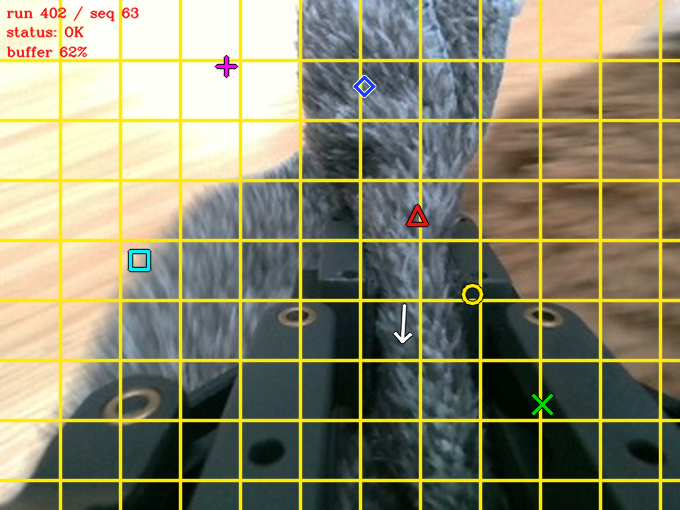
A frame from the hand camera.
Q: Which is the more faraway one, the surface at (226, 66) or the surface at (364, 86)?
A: The surface at (226, 66)
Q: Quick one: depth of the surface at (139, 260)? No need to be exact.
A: ~222 mm
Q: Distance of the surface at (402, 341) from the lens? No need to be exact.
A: ~83 mm
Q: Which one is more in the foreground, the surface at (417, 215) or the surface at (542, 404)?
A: The surface at (542, 404)
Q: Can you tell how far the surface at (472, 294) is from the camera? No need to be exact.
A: ~83 mm
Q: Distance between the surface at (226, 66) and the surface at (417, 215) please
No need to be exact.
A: ~239 mm
